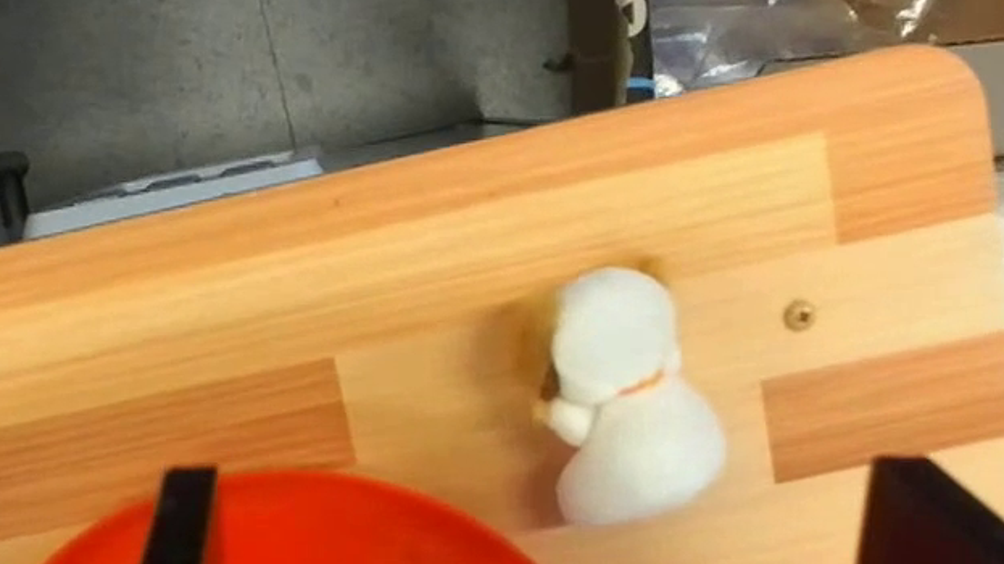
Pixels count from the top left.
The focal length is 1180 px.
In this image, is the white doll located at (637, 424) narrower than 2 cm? no
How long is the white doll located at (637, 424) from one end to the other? About 0.061 m, I think.
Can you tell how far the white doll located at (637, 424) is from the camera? About 0.283 m from the camera.
